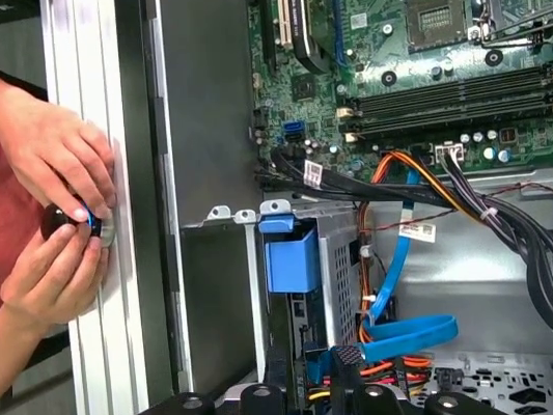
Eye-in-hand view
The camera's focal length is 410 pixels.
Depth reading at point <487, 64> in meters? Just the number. 0.295
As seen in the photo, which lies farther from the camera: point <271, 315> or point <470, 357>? point <470, 357>
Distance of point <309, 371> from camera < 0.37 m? Yes
